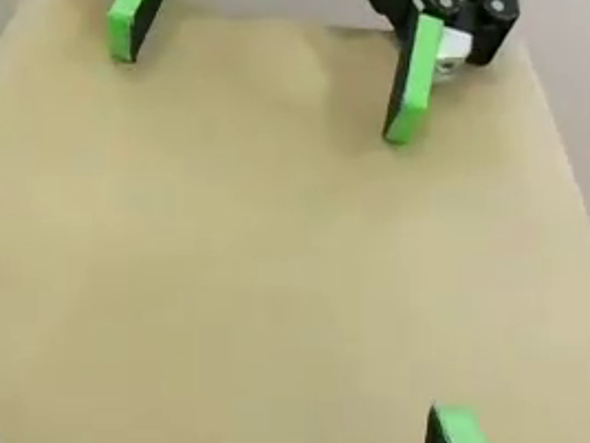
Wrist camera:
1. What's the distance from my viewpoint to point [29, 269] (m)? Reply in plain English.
Point [29, 269] has a depth from the camera of 0.187 metres.
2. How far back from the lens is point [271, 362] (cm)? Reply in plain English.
Point [271, 362] lies at roughly 17.6 centimetres from the camera.
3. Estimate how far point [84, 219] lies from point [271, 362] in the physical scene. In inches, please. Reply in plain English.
The estimated distance from point [84, 219] to point [271, 362] is 2.5 inches.
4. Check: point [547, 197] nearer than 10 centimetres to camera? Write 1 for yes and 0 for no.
0
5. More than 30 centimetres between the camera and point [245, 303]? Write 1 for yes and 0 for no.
0
